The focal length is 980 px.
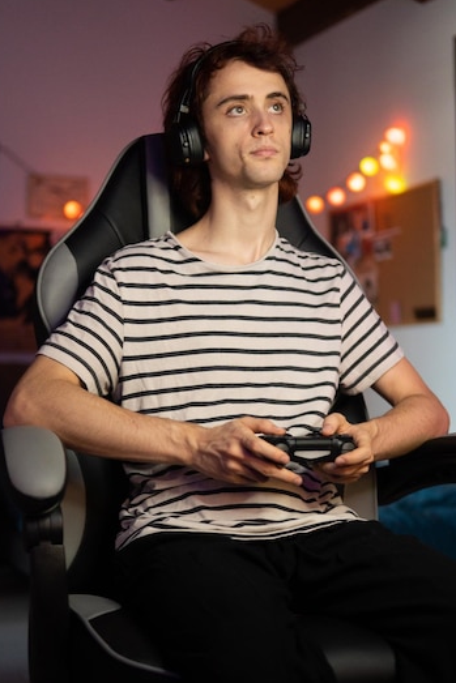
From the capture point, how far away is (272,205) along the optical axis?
1.67 m

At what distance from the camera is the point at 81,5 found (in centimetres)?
559

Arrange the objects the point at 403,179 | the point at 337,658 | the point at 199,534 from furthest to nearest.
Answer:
the point at 403,179
the point at 199,534
the point at 337,658

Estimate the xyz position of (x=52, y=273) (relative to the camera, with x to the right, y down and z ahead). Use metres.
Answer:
(-0.27, -0.10, 1.52)

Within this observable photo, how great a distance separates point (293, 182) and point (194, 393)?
1.73 ft

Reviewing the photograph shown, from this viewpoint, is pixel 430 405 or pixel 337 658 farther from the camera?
pixel 430 405

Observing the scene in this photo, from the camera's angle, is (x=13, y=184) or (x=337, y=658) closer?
(x=337, y=658)

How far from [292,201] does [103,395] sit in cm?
55

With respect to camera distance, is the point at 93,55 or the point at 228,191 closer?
the point at 228,191

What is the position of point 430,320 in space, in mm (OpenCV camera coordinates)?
(935, -96, 4539)

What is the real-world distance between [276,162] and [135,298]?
34 cm

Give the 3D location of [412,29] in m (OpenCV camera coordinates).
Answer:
(0.89, -1.51, 4.77)

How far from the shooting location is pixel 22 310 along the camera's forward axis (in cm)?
535

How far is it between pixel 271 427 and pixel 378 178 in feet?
12.8

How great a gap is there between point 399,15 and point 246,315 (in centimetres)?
379

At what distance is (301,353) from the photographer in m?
1.53

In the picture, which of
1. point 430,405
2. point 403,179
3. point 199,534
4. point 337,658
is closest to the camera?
point 337,658

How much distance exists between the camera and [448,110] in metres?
4.49

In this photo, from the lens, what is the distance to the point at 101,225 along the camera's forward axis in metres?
1.61

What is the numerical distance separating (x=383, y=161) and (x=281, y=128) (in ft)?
10.8

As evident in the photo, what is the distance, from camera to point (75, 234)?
1581 millimetres

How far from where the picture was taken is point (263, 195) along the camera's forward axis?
1.65 m

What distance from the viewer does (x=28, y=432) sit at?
46.7 inches
